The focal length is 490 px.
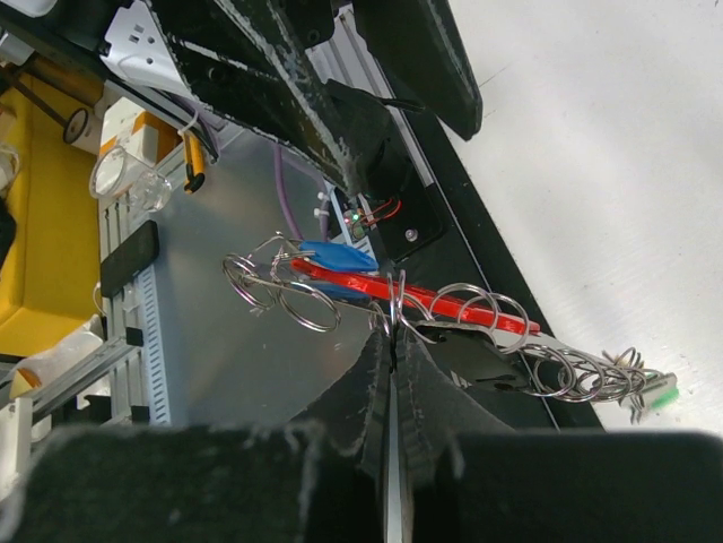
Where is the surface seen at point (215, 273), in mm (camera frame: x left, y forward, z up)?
(206, 707, -3)

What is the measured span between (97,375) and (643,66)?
0.843 meters

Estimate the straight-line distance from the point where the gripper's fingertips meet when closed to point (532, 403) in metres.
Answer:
0.317

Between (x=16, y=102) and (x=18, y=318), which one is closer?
(x=18, y=318)

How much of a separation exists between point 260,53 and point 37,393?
0.922 m

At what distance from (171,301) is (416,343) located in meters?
0.692

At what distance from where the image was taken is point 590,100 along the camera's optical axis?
461mm

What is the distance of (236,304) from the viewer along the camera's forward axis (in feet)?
2.174

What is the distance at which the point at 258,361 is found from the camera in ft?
2.008

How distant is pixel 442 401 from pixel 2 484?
940mm

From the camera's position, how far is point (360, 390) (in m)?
0.093

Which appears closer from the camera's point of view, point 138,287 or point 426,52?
point 426,52

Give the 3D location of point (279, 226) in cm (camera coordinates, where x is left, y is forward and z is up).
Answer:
(10.7, 65.8, 5.9)

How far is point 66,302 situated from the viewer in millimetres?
2280

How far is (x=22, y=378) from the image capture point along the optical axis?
2480mm

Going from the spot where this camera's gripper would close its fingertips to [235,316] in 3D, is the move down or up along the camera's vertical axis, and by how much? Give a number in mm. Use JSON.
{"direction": "down", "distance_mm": 40}

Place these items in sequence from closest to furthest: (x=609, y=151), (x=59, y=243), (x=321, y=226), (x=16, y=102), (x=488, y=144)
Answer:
(x=609, y=151) < (x=488, y=144) < (x=321, y=226) < (x=59, y=243) < (x=16, y=102)

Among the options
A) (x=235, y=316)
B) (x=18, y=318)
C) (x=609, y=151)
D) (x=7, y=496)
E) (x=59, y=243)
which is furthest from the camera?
(x=59, y=243)

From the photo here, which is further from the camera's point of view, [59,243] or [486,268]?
[59,243]

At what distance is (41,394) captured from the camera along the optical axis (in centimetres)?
84.9

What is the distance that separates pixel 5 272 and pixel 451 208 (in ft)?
7.540

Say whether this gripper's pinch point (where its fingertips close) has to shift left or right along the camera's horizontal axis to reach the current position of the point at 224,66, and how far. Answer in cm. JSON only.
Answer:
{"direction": "left", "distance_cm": 5.5}

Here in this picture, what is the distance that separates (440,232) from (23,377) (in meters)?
2.672

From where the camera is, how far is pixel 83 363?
803 mm

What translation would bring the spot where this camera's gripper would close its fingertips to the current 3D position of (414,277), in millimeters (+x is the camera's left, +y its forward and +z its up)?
(-46, 368, 12)

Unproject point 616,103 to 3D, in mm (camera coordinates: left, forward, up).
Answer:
(-242, 445, 159)

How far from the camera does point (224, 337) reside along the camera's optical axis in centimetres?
66.0
